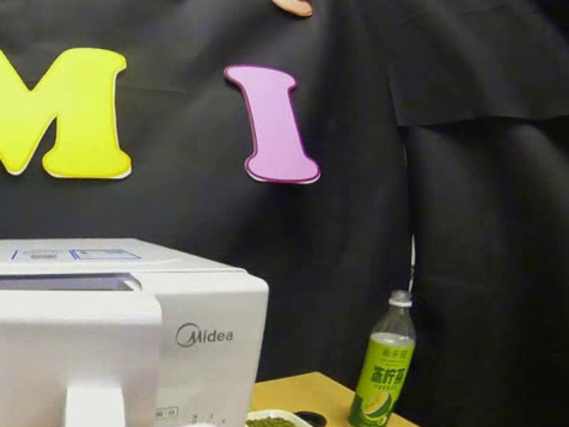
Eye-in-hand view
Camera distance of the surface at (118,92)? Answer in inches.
23.0 inches.
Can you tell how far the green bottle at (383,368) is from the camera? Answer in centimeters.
40.9 centimeters.
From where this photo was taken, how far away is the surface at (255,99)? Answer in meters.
0.731 meters.
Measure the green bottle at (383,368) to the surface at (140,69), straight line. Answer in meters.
0.637 meters.
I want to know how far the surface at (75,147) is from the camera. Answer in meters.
0.524 meters.
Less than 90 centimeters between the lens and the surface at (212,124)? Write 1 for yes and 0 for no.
1
